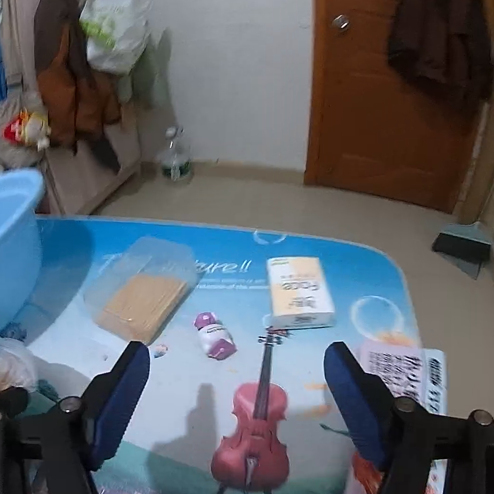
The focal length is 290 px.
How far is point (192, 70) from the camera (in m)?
1.25
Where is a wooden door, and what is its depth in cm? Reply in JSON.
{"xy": [378, 129], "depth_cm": 120.2}
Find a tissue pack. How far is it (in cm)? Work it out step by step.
Position in the image: (299, 292)
Opposite edges: (270, 294), (328, 291)
Span in the image = sqrt((328 - 270)^2 + (294 - 291)^2) = 58 px
Physical span ≈ 4.7 cm
Distance = focal length * physical span / span in the image = 290 * 4.7 / 58 = 23.5 cm
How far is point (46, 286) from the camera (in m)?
0.26
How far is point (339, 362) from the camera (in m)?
0.09
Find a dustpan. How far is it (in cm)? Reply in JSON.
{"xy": [465, 244], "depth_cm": 100.6}
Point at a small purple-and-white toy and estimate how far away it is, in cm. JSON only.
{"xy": [213, 333], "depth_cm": 20.0}
